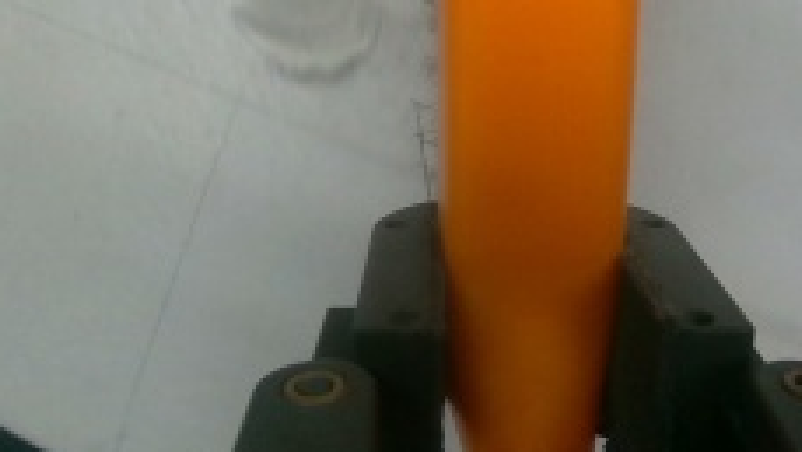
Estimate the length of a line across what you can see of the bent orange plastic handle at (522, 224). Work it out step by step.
Physical span ≈ 2.1 cm
Edge pixels: (443, 224), (621, 224)
Apparent span = 621 - 443 = 178 px
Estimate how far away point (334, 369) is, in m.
0.07
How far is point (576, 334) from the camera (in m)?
0.09
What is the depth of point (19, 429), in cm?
20.4
